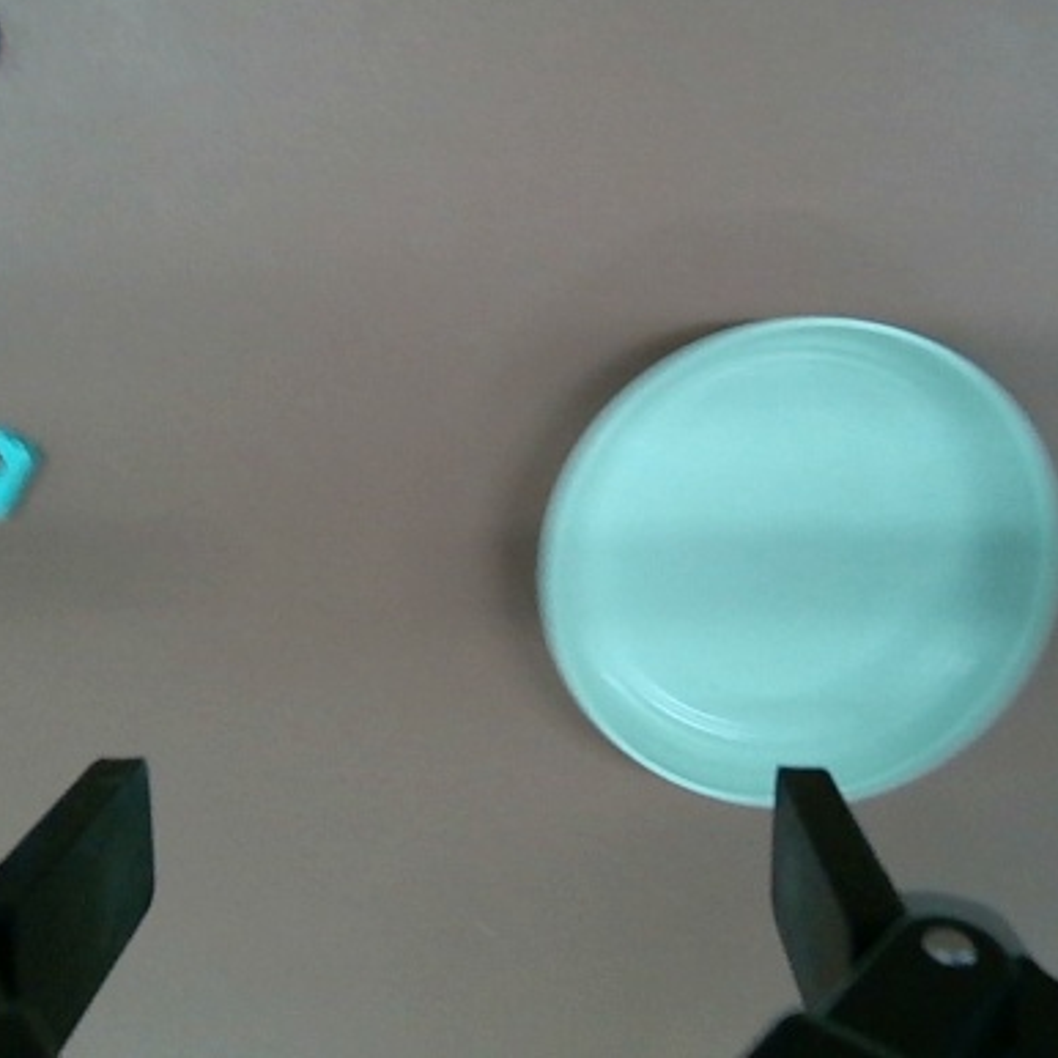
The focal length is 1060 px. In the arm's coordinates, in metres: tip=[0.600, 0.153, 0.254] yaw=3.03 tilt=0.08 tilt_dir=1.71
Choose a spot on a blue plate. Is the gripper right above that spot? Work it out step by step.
Blue plate: at (804, 530)
Spot straight below the gripper: (493, 432)
Error right in the image ≈ 0.122 m
Error up in the image ≈ -0.041 m
Image right, in the arm's axes = (cos(yaw), sin(yaw)) = (cos(3.03), sin(3.03)) = (-0.994, 0.111)
Image up, in the arm's axes = (-sin(yaw), cos(yaw)) = (-0.111, -0.994)
Move = error right * image right + error up * image up = 0.122 * (-0.994, 0.111) + (-0.041) * (-0.111, -0.994) = (-0.117, 0.054) m
Goal = tip + move = (0.600, 0.153) + (-0.117, 0.054) = (0.483, 0.207) m
Distance to move = sqrt((-0.117)^2 + 0.054^2) = 0.129 m
Lined up (within 0.02 m)? 0.129 >= 0.02, so no
